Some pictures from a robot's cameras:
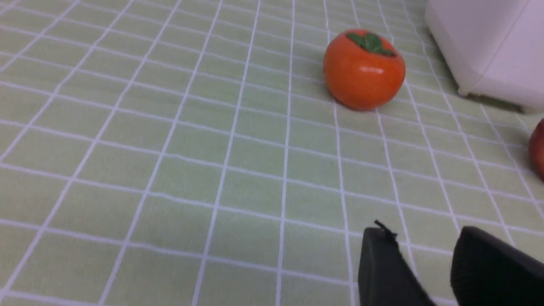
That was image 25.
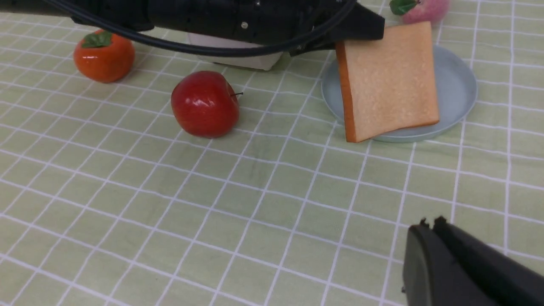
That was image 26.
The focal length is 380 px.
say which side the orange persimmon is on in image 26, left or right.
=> left
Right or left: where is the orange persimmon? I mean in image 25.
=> right
